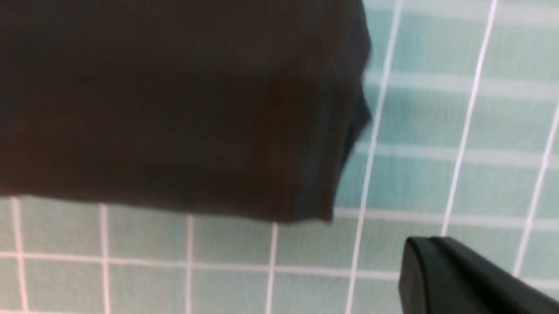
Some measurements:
(1) Give me the range from the camera to point (x=35, y=179). Use cm.
Solution: 21 centimeters.
(2) Point (x=93, y=89) is how far from the camera in cm?
Solution: 20 centimeters.
(3) Point (x=253, y=138) is less than 40 centimeters from camera, true?
Solution: Yes.
(4) distance from point (x=105, y=65) to point (x=253, y=138) in cm?
Solution: 8 centimeters.
(5) Checking: how far is point (x=381, y=240) from my camera right now in cm?
Solution: 22 centimeters.
(6) Find the distance between point (x=536, y=90) and the camera. Use cm.
Solution: 20 centimeters.
(7) Taking depth into account, what's the distance between point (x=511, y=86) and point (x=93, y=89) in cm?
Solution: 21 centimeters.
